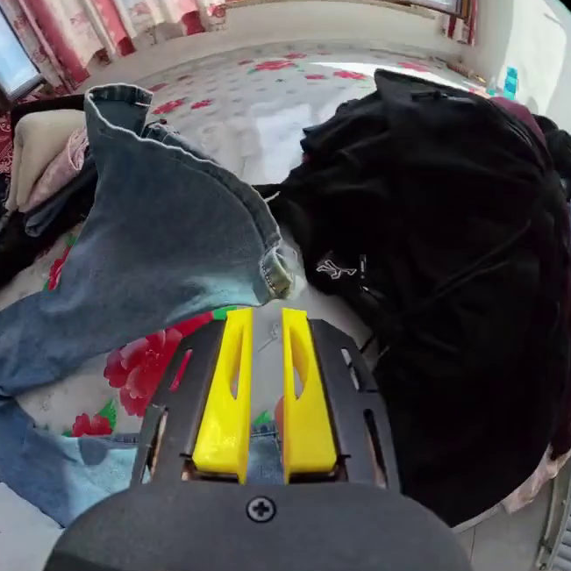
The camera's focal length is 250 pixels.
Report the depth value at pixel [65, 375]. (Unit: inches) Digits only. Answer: 13.2
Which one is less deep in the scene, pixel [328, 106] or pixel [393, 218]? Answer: pixel [393, 218]
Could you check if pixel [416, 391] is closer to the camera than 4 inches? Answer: no
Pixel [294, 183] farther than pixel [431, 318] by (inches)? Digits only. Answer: 6.7
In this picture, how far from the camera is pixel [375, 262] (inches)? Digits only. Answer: 13.1
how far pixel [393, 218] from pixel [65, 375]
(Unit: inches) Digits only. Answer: 24.9
